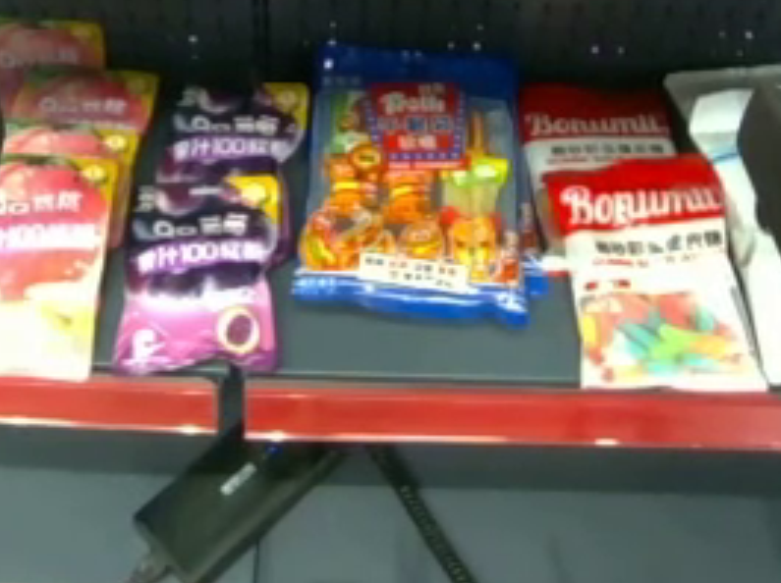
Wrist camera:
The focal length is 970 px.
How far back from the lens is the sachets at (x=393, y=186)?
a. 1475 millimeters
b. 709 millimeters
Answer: b.
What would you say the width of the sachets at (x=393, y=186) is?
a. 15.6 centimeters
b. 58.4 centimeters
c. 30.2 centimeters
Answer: a.
